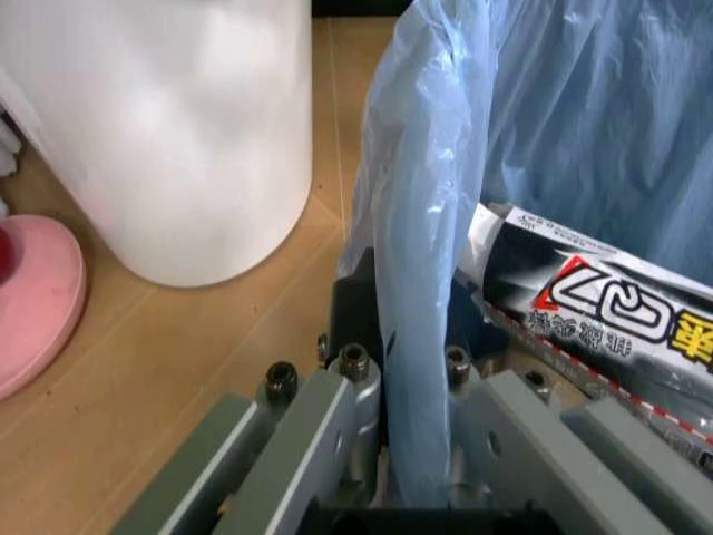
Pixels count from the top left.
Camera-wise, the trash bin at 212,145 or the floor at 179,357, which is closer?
The trash bin.
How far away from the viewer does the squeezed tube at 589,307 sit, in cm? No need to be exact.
15 cm.
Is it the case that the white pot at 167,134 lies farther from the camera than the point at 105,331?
Nope.
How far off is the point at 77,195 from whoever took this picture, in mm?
421 mm.
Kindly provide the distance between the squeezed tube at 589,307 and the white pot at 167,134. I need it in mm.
355 mm.
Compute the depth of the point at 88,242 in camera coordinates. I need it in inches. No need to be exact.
21 in.
